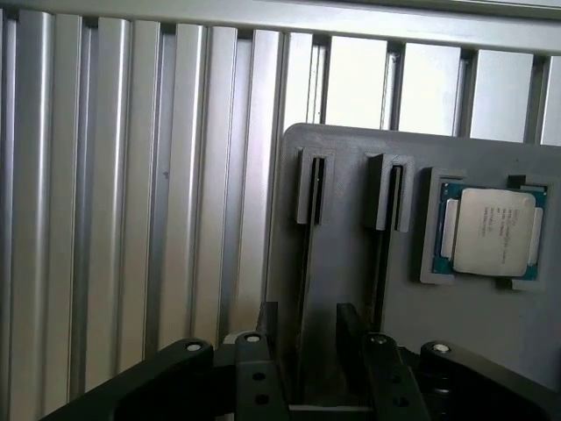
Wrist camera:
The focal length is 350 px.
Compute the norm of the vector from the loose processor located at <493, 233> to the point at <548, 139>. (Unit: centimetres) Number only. 7.0
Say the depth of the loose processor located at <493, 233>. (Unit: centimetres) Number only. 16.7
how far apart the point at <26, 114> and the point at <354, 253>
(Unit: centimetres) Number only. 18.9
